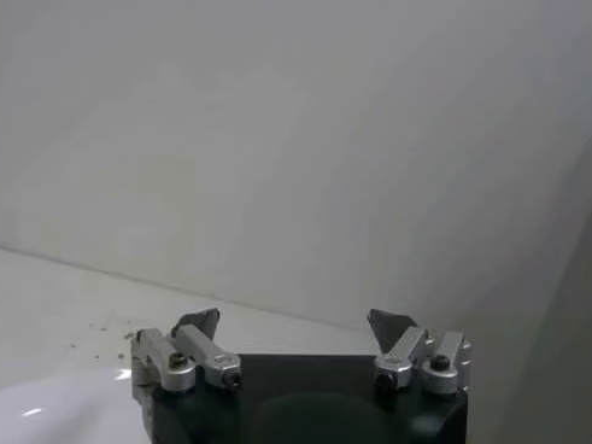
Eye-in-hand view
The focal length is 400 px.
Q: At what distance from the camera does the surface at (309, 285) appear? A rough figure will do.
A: 56 cm
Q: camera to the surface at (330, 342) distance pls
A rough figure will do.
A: 52 cm
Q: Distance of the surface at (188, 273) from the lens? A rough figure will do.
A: 56 cm
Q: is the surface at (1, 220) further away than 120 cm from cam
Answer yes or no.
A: no
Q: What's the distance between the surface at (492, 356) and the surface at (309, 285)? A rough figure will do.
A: 27 cm
